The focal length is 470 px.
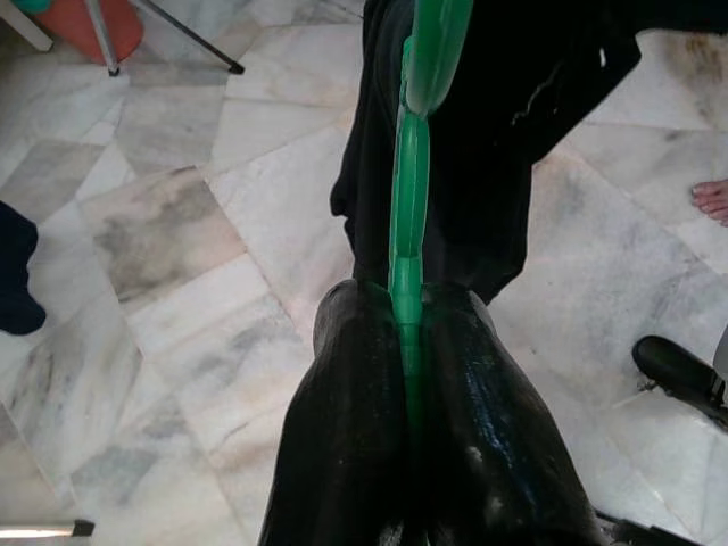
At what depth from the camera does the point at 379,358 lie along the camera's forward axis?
0.213 feet

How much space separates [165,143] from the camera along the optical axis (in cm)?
104.6

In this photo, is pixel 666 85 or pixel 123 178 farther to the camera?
pixel 123 178

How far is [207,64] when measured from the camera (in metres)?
1.10

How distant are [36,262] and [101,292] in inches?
7.99

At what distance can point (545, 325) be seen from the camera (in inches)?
29.87

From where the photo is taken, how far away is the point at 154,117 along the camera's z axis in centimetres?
107.9

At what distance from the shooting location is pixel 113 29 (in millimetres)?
1095

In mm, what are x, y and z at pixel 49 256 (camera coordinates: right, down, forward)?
(-702, -39, 1014)

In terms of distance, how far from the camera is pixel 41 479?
0.85 meters

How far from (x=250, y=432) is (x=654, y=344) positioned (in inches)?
25.75

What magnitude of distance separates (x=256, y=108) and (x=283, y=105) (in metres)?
0.06

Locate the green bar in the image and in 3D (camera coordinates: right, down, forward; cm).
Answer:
(404, 215), at (0.7, -1.1, 8.8)

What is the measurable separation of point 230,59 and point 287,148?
0.28 meters

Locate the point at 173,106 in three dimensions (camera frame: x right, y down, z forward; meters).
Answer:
(-0.455, -0.394, 1.078)

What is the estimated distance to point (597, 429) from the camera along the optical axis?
66.3cm

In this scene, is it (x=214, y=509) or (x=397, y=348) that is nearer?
(x=397, y=348)
